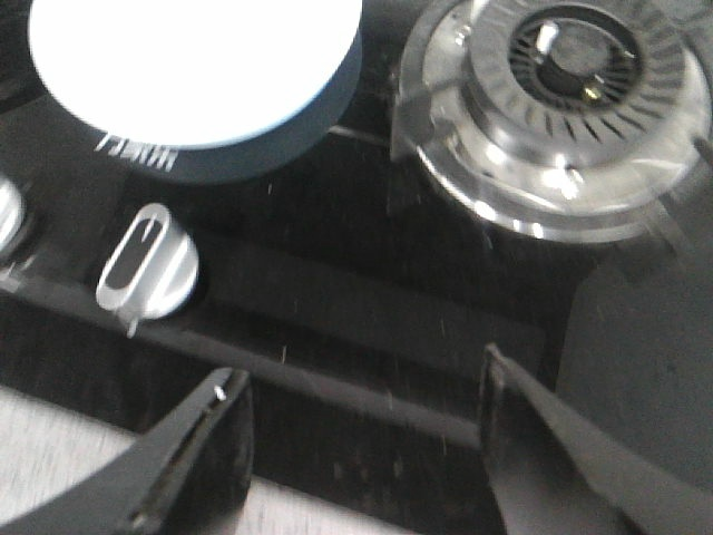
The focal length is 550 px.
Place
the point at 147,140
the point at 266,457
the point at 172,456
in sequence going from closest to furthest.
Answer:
1. the point at 172,456
2. the point at 266,457
3. the point at 147,140

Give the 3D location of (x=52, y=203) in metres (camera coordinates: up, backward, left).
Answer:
(0.027, -0.295, 0.160)

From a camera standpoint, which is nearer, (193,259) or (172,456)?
(172,456)

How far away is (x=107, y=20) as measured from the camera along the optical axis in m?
0.327

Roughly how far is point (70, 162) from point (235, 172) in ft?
0.298

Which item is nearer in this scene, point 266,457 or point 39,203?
point 266,457

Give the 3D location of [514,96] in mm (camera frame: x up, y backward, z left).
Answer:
(79, -276, -81)

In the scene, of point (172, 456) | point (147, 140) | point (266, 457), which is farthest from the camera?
point (147, 140)

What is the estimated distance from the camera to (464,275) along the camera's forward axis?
0.276 metres

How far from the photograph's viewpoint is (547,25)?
29.1 centimetres

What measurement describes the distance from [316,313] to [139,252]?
3.42 inches

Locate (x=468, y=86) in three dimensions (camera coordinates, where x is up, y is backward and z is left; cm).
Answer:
(8.8, -28.8, -6.0)

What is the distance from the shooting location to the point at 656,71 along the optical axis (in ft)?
0.914

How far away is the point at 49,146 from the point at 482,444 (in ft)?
0.959

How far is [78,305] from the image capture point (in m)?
0.277

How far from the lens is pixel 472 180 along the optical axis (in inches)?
11.26

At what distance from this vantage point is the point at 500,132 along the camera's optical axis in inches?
10.88

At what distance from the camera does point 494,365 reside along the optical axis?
110mm

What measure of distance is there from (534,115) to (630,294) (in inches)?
3.92

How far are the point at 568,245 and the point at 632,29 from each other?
0.119 meters

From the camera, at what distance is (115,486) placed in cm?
7.3

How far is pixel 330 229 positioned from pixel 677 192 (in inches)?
6.91

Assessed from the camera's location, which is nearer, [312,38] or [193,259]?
[193,259]
